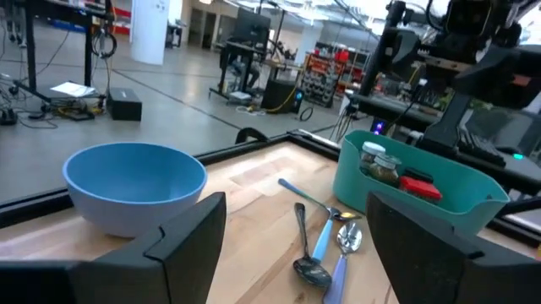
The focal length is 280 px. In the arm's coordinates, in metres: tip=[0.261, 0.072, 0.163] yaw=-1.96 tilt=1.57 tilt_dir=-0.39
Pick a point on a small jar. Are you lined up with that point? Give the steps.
Small jar: pixel (379, 164)
Spot straight below the gripper: below the image
Error right in the image ≈ 0.207 m
Error up in the image ≈ 0.360 m
Image right, in the arm's axes = (cos(yaw), sin(yaw)) = (cos(-1.96), sin(-1.96)) = (-0.379, -0.925)
Image up, in the arm's axes = (-sin(yaw), cos(yaw)) = (0.925, -0.379)
Move = error right × image right + error up × image up = 0.207 × (-0.379, -0.925) + 0.360 × (0.925, -0.379) = (0.255, -0.328) m
Goal = tip + move = (0.261, 0.072) + (0.255, -0.328) = (0.516, -0.256) m
Distance to move = √(0.255² + (-0.328)²) = 0.415 m
Lined up (within 0.02 m)? 0.415 ≥ 0.02, so no
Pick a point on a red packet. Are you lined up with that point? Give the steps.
Red packet: pixel (419, 187)
Spot straight below the gripper: below the image
Error right in the image ≈ 0.274 m
Error up in the image ≈ 0.324 m
Image right, in the arm's axes = (cos(yaw), sin(yaw)) = (cos(-1.96), sin(-1.96)) = (-0.379, -0.925)
Image up, in the arm's axes = (-sin(yaw), cos(yaw)) = (0.925, -0.379)
Move = error right × image right + error up × image up = 0.274 × (-0.379, -0.925) + 0.324 × (0.925, -0.379) = (0.196, -0.376) m
Goal = tip + move = (0.261, 0.072) + (0.196, -0.376) = (0.457, -0.304) m
Distance to move = √(0.196² + (-0.376)²) = 0.424 m
Lined up (within 0.02 m)? 0.424 ≥ 0.02, so no
